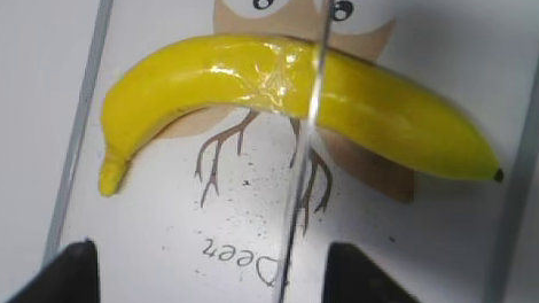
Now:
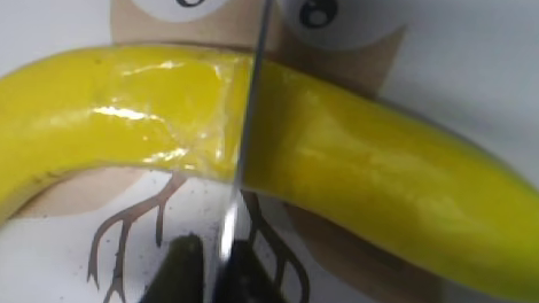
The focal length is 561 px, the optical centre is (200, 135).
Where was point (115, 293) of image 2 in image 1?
[211, 184]
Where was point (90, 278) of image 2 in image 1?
[196, 175]
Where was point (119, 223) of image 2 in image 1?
[216, 141]
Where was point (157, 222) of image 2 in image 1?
[238, 141]
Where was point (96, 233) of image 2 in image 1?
[201, 148]
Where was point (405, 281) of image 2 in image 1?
[392, 178]
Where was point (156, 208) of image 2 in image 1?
[238, 132]
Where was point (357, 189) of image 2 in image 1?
[352, 114]
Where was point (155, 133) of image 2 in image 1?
[239, 83]
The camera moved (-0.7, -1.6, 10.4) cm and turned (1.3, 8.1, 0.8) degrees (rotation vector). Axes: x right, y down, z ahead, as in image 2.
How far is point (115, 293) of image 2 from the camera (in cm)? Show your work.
Match in image 1: (211, 184)
Lens distortion: small
With the camera's turn undone = (211, 184) rotated by (-1.3, -8.1, -0.8) degrees = (132, 198)
Disparity in y = 198 - 293 = -95 px
Pixels from centre = 198 - 135 = 63 px
Depth = (focal length * move down - pixels from centre * move ahead) / disparity = (561 * (-1.6) - 63 * 10.4) / (-95) = (-897.6 - 655.2) / (-95) = -1552.8 / (-95) = 16.3 cm
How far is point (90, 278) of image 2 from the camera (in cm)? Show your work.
Match in image 1: (196, 175)
Lens distortion: small
With the camera's turn undone = (196, 175) rotated by (-1.3, -8.1, -0.8) degrees = (117, 189)
Disparity in y = 189 - 278 = -89 px
Pixels from centre = 189 - 135 = 54 px
Depth = (focal length * move down - pixels from centre * move ahead) / disparity = (561 * (-1.6) - 54 * 10.4) / (-89) = (-897.6 - 561.6) / (-89) = -1459.2 / (-89) = 16.4 cm
